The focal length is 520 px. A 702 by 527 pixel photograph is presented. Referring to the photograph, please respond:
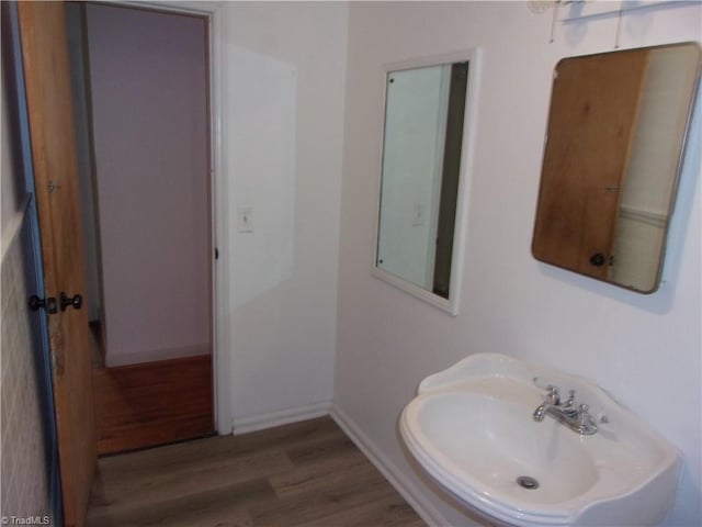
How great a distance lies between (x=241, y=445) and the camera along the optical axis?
2645 millimetres

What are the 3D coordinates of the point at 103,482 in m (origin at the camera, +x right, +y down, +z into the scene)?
(-1.09, 0.96, 2.30)

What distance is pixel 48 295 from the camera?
1.58 meters

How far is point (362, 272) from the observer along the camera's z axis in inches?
101

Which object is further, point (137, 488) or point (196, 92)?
point (196, 92)

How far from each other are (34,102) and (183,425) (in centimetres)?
190

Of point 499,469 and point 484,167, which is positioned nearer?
point 499,469

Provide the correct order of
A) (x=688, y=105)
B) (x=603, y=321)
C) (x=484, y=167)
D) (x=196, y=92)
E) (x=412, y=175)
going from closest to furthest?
1. (x=688, y=105)
2. (x=603, y=321)
3. (x=484, y=167)
4. (x=412, y=175)
5. (x=196, y=92)

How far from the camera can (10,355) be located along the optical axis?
4.07 ft

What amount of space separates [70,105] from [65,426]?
1.15 m

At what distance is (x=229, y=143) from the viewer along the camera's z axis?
2.38 meters

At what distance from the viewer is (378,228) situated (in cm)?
238

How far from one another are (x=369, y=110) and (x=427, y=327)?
3.37 feet

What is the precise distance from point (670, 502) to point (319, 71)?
7.08 ft

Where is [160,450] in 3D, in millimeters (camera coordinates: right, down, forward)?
(-928, 912, 2553)

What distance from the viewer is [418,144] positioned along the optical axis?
2154 mm

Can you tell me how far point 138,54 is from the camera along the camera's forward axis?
10.5 ft

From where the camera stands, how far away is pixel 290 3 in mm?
2369

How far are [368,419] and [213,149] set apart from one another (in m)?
1.49

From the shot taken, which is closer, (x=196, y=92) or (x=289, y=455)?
(x=289, y=455)

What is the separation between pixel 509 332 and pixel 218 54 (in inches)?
65.9

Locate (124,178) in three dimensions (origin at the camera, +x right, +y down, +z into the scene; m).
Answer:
(-1.44, -0.54, 3.33)

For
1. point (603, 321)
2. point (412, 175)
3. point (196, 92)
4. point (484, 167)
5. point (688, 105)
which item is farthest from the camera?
point (196, 92)
